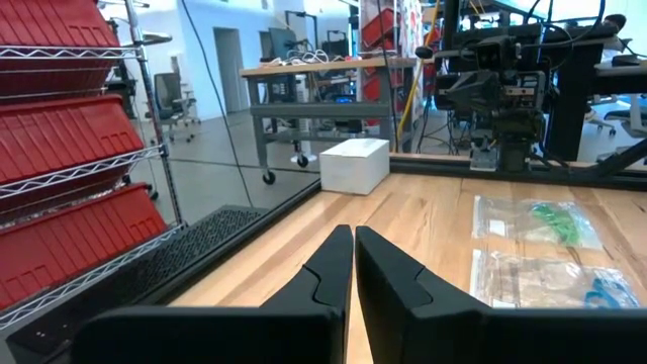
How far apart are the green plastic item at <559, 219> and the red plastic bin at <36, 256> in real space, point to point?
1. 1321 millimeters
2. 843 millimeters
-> 1
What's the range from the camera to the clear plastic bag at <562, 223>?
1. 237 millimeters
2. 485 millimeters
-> 2
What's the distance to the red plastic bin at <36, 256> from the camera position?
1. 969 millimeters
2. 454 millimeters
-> 1
